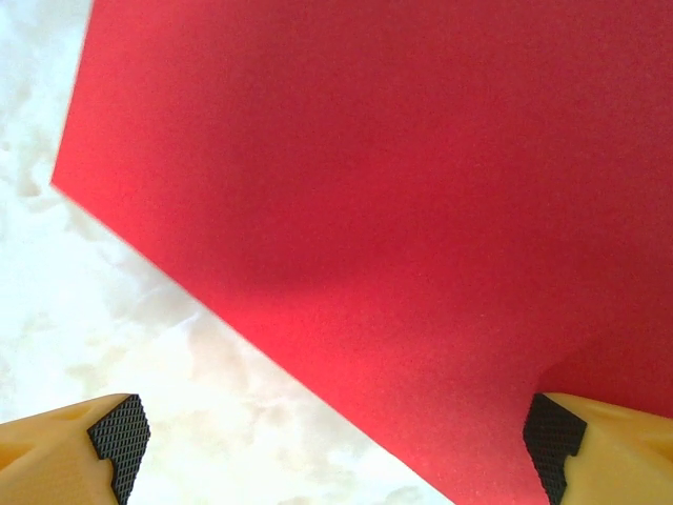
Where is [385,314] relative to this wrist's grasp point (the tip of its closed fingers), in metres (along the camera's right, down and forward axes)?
(0.011, -0.021, 0.009)

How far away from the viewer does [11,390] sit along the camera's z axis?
0.598 feet

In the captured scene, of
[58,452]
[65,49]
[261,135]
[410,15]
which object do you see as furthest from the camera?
[65,49]

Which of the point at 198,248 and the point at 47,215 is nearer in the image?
the point at 198,248

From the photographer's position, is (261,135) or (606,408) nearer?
(606,408)

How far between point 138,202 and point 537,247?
0.115m

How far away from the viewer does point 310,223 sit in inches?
4.17

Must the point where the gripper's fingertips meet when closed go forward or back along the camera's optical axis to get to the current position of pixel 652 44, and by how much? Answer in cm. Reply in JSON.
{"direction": "back", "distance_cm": 2.1}

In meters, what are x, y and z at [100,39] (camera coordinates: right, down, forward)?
(-0.072, -0.067, 0.125)

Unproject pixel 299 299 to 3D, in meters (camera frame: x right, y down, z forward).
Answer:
(-0.010, 0.011, 0.111)

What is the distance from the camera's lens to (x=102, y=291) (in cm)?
14.5

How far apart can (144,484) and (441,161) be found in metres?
0.157

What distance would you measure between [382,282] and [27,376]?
0.547ft

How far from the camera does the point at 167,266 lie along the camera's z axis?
130 mm

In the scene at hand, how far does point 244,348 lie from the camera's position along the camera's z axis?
123 mm

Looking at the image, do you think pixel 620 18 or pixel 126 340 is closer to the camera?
pixel 620 18

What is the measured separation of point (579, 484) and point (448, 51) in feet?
0.289

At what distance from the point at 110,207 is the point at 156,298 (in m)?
0.034

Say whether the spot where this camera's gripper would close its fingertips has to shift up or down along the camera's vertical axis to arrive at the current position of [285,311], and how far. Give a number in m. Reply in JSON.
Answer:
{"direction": "up", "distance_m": 0.020}

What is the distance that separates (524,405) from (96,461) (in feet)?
0.290

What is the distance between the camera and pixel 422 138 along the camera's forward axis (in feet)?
0.298

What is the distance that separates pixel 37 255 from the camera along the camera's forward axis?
0.515ft

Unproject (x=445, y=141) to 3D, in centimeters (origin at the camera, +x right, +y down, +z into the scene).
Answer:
(2.3, -2.5, 8.9)

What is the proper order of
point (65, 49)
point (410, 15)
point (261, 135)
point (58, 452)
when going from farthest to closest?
point (65, 49) → point (261, 135) → point (410, 15) → point (58, 452)

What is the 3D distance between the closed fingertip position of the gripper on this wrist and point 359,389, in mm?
17

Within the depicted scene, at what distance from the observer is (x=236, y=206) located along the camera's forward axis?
0.115m

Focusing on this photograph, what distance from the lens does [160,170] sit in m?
0.124
